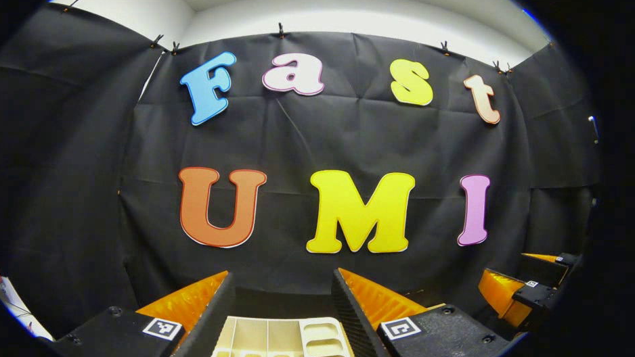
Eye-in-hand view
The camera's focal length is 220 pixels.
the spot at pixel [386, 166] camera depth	67 centimetres
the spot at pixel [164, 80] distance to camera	69 centimetres
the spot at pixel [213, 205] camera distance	63 centimetres
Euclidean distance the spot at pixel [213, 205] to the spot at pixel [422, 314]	68 centimetres
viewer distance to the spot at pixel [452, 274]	66 centimetres
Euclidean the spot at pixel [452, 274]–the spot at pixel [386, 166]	58 centimetres
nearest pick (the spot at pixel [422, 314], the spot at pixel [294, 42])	the spot at pixel [422, 314]
